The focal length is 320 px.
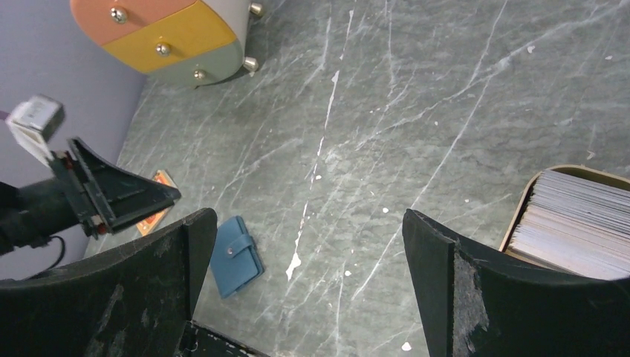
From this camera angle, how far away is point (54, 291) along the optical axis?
0.062 meters

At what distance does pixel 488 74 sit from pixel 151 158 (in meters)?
0.625

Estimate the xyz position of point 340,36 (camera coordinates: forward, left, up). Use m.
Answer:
(0.530, -0.032, 0.230)

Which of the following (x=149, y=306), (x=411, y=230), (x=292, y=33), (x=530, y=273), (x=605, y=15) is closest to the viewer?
(x=530, y=273)

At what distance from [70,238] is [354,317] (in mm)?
625

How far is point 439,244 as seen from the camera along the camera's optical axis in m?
0.102

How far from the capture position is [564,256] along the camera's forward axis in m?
0.277

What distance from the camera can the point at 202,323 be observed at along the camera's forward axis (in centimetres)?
49.7

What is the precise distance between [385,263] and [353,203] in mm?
90

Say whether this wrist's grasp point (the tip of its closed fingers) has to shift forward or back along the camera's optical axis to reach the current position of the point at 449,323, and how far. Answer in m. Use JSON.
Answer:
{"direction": "back", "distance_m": 0.053}

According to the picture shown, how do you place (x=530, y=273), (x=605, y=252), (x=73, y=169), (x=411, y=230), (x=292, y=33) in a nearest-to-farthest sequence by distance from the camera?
(x=530, y=273) < (x=411, y=230) < (x=605, y=252) < (x=73, y=169) < (x=292, y=33)

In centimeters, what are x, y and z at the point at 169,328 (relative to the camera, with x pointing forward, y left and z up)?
(10.6, 5.0, -5.0)

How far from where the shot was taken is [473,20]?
43.6cm

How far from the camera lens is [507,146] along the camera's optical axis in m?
0.376

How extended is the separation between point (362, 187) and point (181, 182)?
0.356 metres

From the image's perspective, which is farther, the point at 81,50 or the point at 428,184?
the point at 81,50

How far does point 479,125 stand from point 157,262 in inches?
15.61

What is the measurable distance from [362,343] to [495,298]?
0.360 meters

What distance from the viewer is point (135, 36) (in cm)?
48.9

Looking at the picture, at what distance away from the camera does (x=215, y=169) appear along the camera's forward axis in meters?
0.573

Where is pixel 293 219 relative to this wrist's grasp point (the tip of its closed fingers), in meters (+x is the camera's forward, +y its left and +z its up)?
(0.326, 0.035, -0.044)

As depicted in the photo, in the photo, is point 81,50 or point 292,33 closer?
point 292,33

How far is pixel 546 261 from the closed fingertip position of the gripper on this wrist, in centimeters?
25.1

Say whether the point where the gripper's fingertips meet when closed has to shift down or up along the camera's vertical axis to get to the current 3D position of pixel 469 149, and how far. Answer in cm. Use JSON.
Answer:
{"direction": "up", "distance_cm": 5.3}

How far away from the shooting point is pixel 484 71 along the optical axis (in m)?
0.411

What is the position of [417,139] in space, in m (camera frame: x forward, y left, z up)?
(0.426, -0.127, 0.049)

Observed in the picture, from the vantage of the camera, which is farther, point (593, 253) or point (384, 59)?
point (384, 59)
